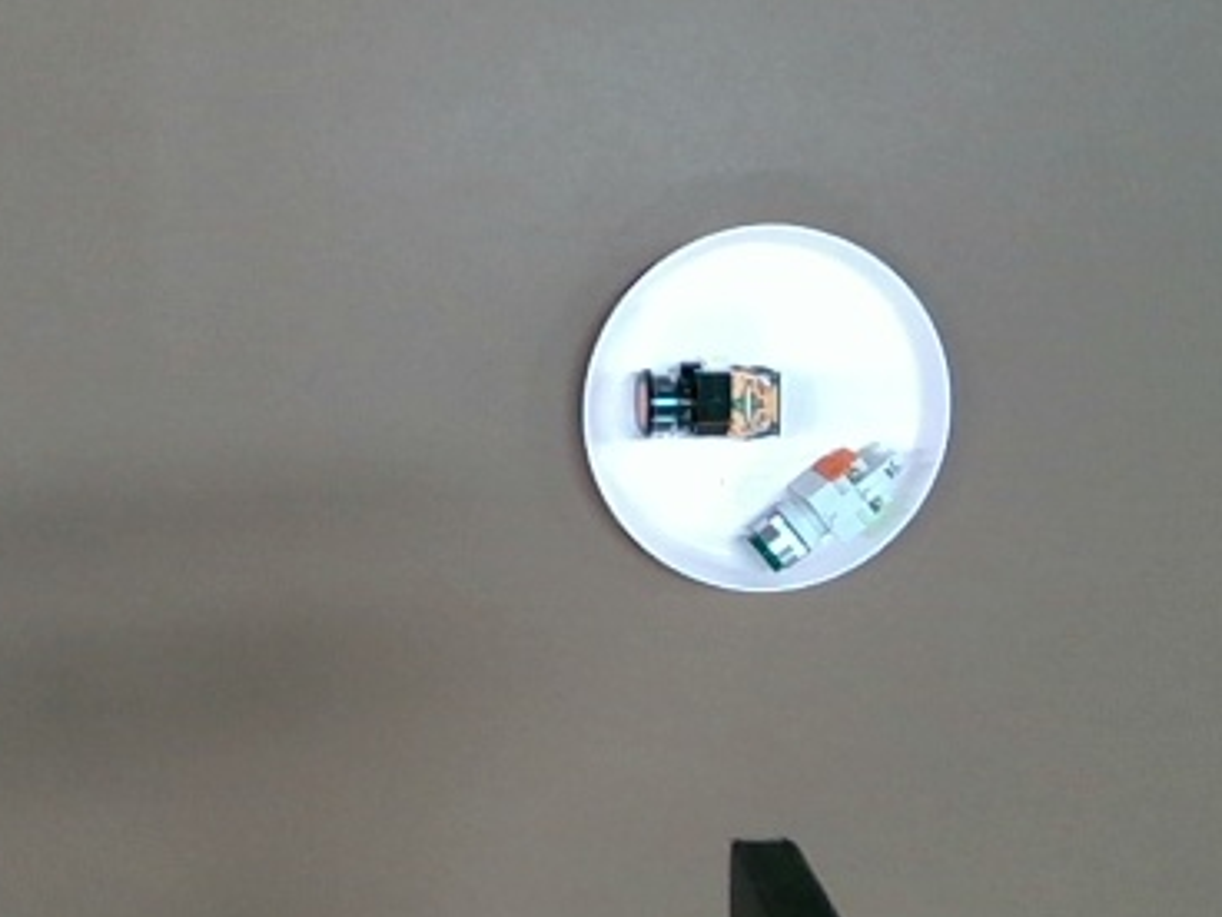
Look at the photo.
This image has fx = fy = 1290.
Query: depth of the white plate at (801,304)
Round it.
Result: Maybe 0.65m.
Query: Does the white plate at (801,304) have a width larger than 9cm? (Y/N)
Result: Y
